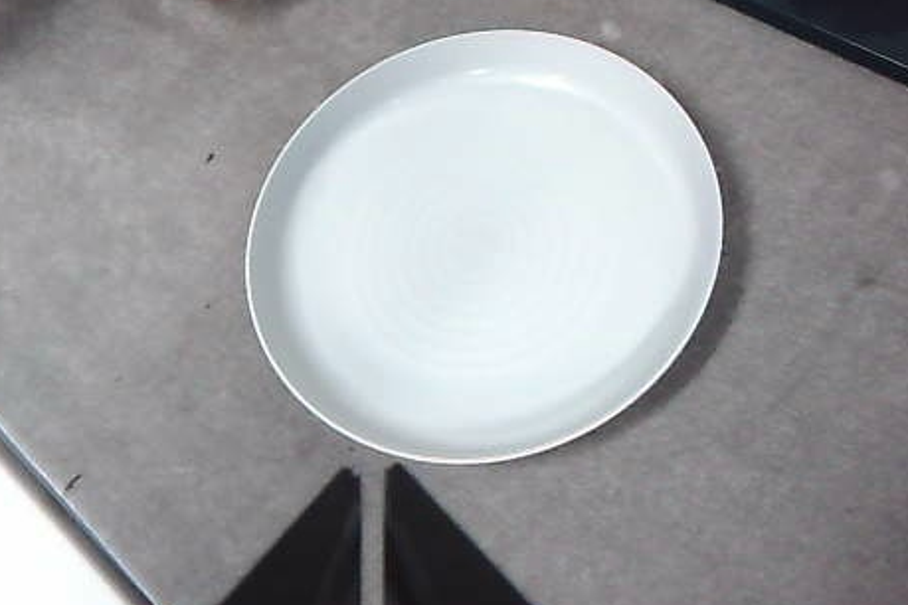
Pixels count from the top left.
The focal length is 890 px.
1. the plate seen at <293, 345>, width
0.184 meters
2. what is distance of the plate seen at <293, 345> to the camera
0.356 meters
